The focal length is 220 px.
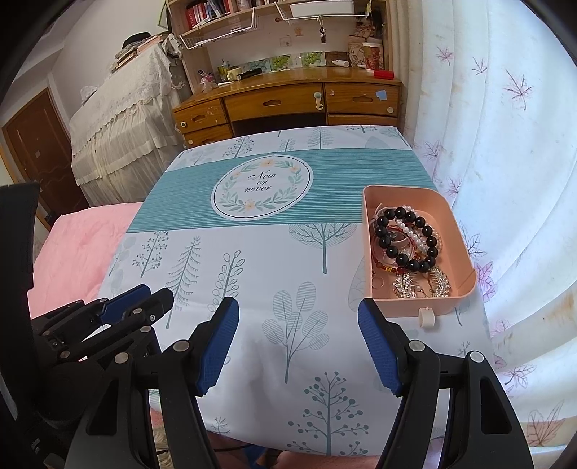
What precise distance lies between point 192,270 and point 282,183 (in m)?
0.22

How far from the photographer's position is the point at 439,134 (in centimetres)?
53.3

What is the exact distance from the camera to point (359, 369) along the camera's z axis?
199 millimetres

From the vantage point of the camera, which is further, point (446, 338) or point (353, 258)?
point (353, 258)

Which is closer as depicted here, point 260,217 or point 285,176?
point 260,217

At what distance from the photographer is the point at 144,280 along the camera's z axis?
31.2cm

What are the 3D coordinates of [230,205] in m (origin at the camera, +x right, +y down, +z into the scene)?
(-0.124, -0.077, 0.386)

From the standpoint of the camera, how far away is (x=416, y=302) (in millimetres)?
192

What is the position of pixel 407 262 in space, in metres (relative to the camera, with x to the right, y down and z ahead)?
(0.126, 0.017, 0.232)

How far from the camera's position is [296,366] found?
0.21 metres

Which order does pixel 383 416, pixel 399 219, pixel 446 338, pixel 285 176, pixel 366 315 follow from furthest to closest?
pixel 285 176, pixel 399 219, pixel 446 338, pixel 383 416, pixel 366 315

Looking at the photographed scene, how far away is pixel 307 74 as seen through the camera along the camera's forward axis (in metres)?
0.86

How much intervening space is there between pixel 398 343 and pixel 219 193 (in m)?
0.42

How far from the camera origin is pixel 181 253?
0.33m

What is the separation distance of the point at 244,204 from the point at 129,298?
0.895 ft

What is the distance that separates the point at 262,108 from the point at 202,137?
1.351 ft

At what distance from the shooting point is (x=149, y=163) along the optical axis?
43.76 inches

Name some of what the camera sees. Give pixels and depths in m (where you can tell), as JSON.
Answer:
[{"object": "wooden desk", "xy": [289, 97], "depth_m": 0.850}, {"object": "black bead bracelet", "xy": [405, 237]}, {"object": "tree-print cloth", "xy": [289, 253], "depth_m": 0.302}, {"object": "pink tray", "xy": [458, 300], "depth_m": 0.182}, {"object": "white curtain", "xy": [505, 181]}]
